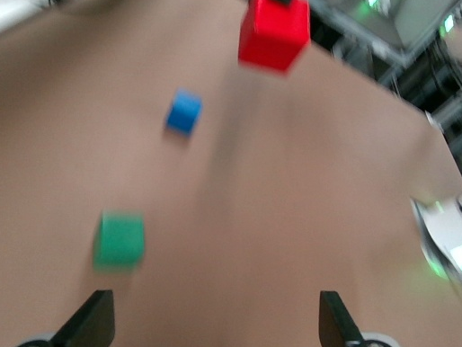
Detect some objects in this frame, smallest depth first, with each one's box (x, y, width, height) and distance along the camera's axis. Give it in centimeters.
1. green cube: [93, 212, 52, 58], 39.8 cm
2. blue cube: [166, 89, 36, 47], 58.6 cm

